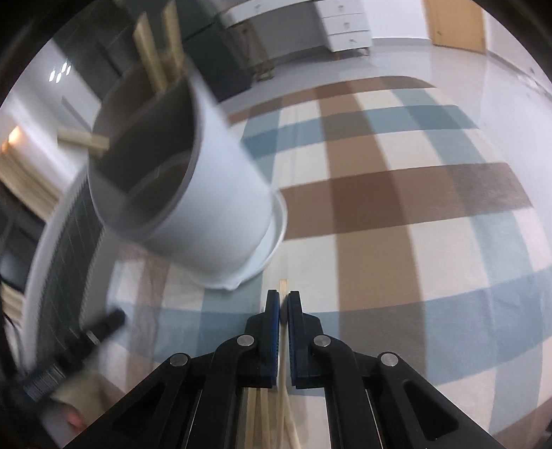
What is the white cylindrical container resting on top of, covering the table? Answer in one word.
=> tablecloth
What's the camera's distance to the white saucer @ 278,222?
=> Roughly 18.6 centimetres.
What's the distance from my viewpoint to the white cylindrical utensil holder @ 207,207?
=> The camera is 11.5 centimetres from the white cylindrical utensil holder @ 207,207.
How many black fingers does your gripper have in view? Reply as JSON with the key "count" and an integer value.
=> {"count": 2}
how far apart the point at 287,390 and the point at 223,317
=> Estimated: 8.4 centimetres.
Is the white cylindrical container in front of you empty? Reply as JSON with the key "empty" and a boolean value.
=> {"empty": false}
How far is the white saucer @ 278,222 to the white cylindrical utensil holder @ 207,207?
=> ~8.1 centimetres
